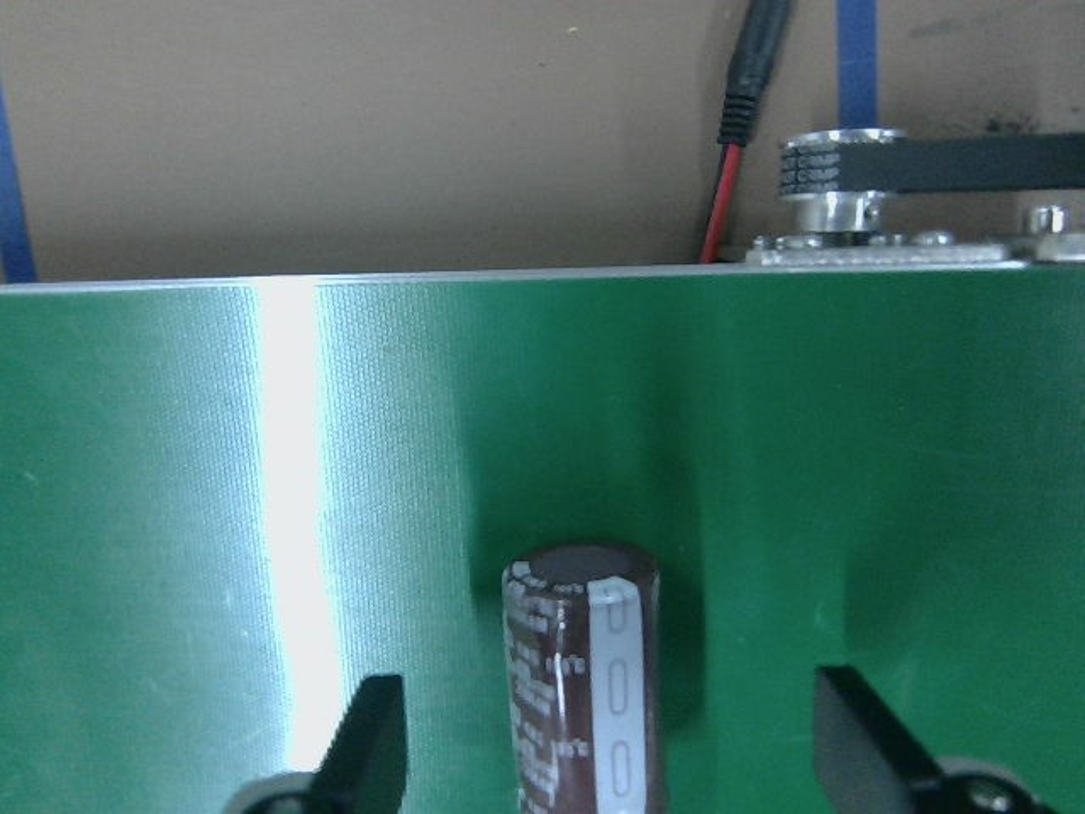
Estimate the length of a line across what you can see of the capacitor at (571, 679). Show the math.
True span ~ 3.0 cm
Opposite edges: (509, 681), (658, 677)
Span in pixels = sqrt((658 - 509)**2 + (681 - 677)**2) = 149 px
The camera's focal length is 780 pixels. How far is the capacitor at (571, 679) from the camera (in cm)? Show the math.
Distance from the camera = focal length * true span / span in pixels = 780 * 3.0 / 149 = 15.7 cm
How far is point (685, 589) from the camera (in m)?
0.168
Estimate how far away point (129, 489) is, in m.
0.174
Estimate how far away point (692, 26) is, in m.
0.205
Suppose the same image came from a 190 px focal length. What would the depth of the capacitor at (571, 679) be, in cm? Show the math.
Distance from the camera = focal length * true span / span in pixels = 190 * 3.0 / 149 = 3.8 cm
